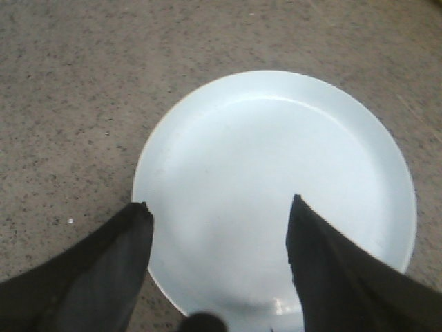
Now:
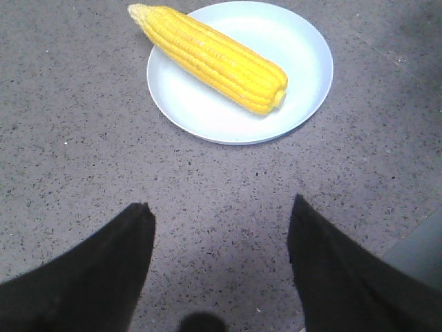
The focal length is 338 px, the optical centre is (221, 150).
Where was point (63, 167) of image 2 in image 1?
out of view
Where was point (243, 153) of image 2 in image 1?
out of view
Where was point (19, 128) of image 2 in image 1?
out of view
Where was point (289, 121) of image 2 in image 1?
hidden
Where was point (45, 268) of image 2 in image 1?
on the gripper
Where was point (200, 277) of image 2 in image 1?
out of view
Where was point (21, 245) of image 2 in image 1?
out of view
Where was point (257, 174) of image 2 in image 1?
out of view
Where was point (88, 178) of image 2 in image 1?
out of view
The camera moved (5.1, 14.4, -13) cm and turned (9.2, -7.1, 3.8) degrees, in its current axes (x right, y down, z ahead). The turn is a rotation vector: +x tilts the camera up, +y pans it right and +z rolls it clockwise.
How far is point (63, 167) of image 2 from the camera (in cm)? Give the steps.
Match in image 1: out of view, so can't triangulate
Depth ≈ 31.5 cm
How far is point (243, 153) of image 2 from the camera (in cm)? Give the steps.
Match in image 1: out of view, so can't triangulate
Depth ≈ 31.1 cm
